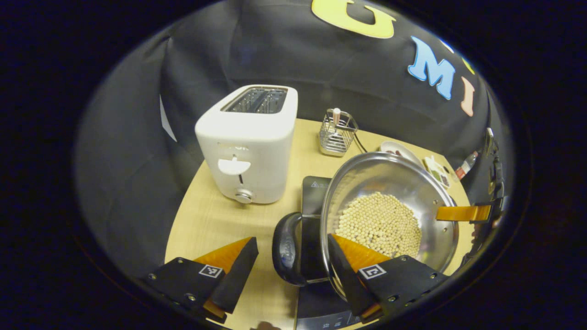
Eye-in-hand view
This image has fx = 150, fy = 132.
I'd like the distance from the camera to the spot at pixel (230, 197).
From the viewpoint of this photo, the spot at pixel (230, 197) is 9.6 inches away.

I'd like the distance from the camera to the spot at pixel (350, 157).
From the viewpoint of this photo, the spot at pixel (350, 157) is 15.7 inches away.

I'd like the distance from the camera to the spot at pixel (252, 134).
From the viewpoint of this photo, the spot at pixel (252, 134) is 5.6 inches away.

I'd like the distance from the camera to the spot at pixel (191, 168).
From the viewpoint of this photo, the spot at pixel (191, 168) is 21.5 inches away.

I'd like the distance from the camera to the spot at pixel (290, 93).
From the viewpoint of this photo, the spot at pixel (290, 93) is 9.6 inches away.

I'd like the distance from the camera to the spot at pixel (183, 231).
From the viewpoint of this photo, the spot at pixel (183, 231) is 7.5 inches away.

